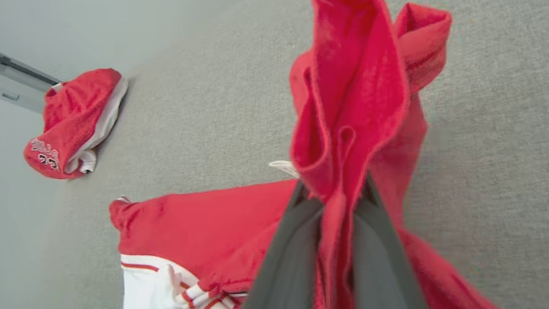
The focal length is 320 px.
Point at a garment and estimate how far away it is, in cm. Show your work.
Location: (82, 100)
Edges: (54, 178), (94, 70)
Span in pixels = sqrt((94 - 54)^2 + (178 - 70)^2) = 115 px
Real span: about 19.6 cm
Distance from the camera = focal length * real span / span in pixels = 320 * 19.6 / 115 = 54.5 cm
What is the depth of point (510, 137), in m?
0.19
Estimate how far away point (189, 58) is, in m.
0.47
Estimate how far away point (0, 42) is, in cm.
99.1
